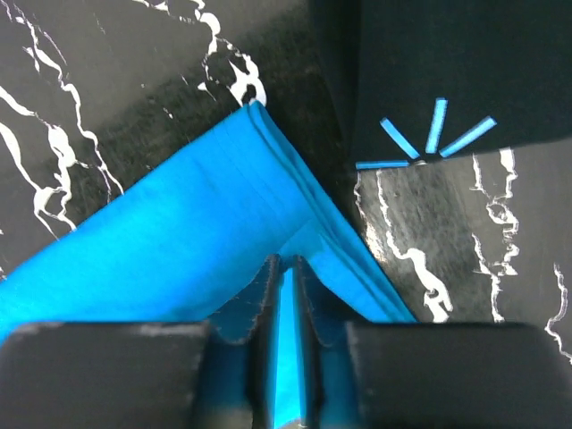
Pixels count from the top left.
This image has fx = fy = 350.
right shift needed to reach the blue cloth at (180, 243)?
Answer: no
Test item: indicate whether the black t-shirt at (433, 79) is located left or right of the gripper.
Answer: Easy: right.
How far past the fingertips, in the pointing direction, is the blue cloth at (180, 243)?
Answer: That'd be 3.1 centimetres.
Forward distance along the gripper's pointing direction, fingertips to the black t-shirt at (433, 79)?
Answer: Approximately 2.8 centimetres.
